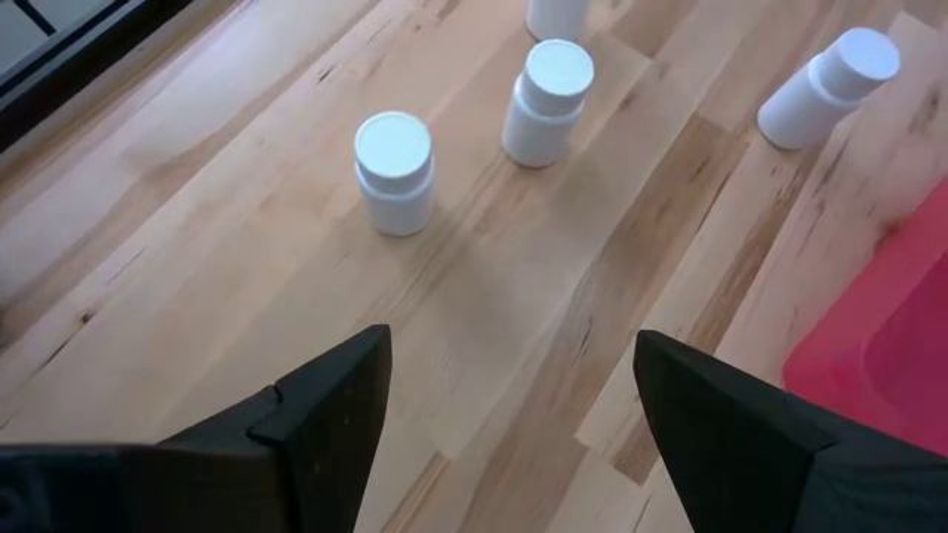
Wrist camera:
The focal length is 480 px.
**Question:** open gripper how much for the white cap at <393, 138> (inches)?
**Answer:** 1.4 inches

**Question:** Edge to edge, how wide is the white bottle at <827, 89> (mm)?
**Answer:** 37 millimeters

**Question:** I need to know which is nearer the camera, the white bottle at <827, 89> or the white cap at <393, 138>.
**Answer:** the white cap

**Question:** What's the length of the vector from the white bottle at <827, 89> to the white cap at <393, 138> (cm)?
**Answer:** 25.4 centimeters

